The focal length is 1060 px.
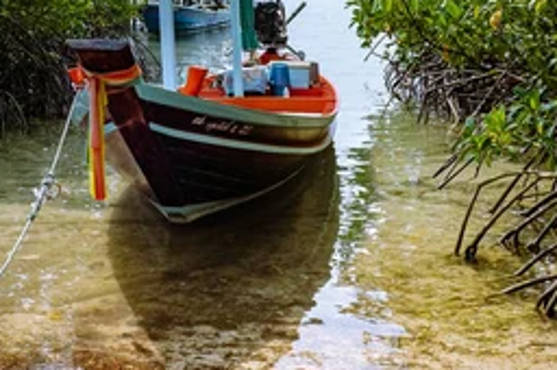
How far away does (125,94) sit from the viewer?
7.19 meters

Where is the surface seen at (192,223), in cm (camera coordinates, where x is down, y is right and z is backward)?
(30, -67, -828)

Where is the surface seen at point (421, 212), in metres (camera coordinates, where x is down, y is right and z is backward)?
(0.22, 1.18, -9.11)

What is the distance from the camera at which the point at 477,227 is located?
27.5 feet

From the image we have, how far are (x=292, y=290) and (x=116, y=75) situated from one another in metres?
1.82

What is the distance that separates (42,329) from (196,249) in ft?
6.78

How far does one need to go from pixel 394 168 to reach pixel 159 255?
453 cm

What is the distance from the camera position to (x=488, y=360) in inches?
210

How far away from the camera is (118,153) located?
8.05 m

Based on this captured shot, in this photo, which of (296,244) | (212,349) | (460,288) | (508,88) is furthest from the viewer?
(508,88)

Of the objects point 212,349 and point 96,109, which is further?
point 96,109

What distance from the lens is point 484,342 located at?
18.4 ft

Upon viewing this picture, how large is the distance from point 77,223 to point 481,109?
498 cm

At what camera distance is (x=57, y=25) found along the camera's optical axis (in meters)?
14.5

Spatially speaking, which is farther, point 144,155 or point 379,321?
point 144,155

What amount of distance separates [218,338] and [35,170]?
5781mm

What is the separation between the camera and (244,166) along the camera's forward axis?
27.4ft

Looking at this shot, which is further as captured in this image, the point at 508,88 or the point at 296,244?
the point at 508,88

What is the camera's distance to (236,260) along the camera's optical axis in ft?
24.4

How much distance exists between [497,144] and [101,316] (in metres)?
2.50

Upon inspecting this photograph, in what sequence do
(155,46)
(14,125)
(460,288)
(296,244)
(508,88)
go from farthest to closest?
(155,46), (14,125), (508,88), (296,244), (460,288)

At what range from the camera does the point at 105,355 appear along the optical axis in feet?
17.6

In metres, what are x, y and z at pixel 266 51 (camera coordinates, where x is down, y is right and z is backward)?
(-1.76, -0.16, -13.92)
